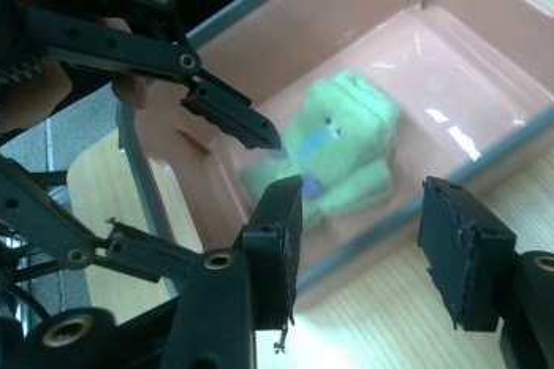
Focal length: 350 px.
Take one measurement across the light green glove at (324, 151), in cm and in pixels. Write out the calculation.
Actual size ≈ 8.1 cm
Edges: (290, 124), (382, 199)
Size in pixels = √((382 − 290)² + (199 − 124)²) = 119 px
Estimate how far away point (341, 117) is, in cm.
21.8
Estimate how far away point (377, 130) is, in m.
0.206
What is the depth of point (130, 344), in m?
0.060
